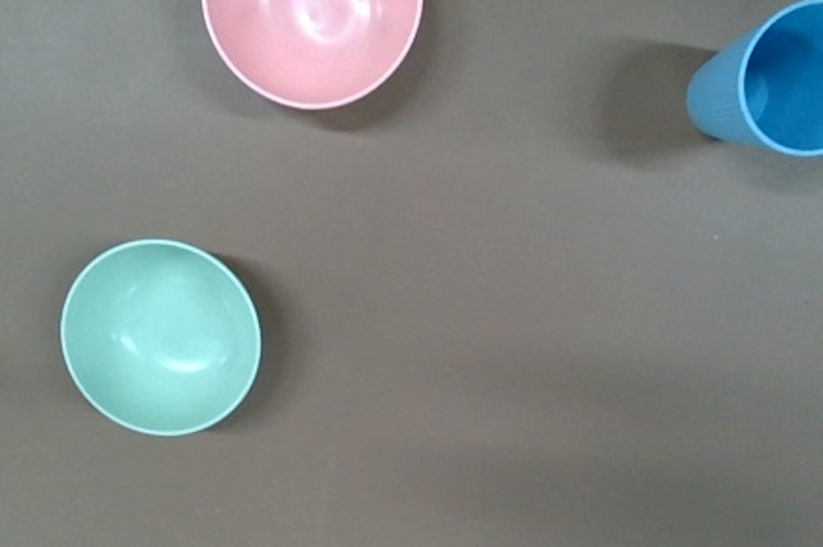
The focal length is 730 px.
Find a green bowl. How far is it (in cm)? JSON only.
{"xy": [159, 321], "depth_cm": 53.3}
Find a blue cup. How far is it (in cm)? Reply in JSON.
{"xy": [801, 85], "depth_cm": 46.0}
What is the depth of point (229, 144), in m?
0.512
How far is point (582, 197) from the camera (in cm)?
51.2
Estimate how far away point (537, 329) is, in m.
0.532
